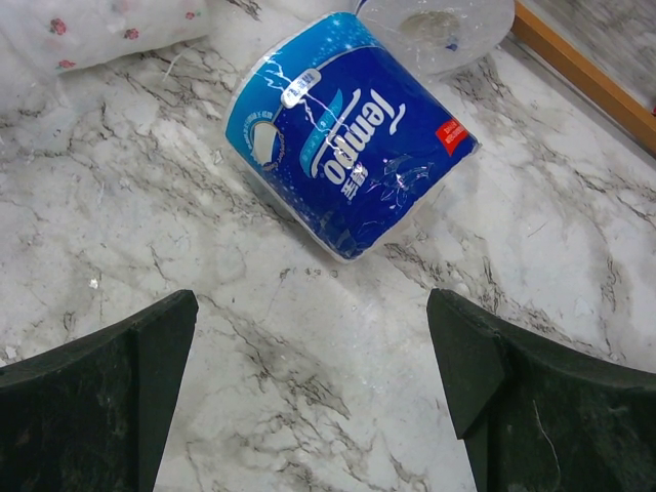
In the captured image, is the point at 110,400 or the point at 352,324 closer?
the point at 110,400

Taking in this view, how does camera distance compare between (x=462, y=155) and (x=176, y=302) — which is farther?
(x=462, y=155)

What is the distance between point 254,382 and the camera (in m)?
0.279

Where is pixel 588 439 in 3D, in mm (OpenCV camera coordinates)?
(40, 29, 61)

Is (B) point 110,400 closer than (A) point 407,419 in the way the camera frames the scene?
Yes

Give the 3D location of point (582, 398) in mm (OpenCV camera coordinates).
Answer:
(39, 23, 62)

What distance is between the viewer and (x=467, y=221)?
1.013ft

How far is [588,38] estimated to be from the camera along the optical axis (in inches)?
13.43

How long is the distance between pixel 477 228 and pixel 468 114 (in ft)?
0.303

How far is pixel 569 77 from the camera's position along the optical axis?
31.7 cm

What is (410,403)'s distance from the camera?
287 millimetres

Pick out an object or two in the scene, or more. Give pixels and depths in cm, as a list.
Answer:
- pink-dotted roll (103, 26): 23.9 cm

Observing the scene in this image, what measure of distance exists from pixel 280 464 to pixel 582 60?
0.368m

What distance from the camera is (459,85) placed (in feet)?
1.062

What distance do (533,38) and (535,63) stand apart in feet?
0.094

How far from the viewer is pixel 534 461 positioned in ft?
0.252

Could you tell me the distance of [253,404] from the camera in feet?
0.910

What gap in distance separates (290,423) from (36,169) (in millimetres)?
254
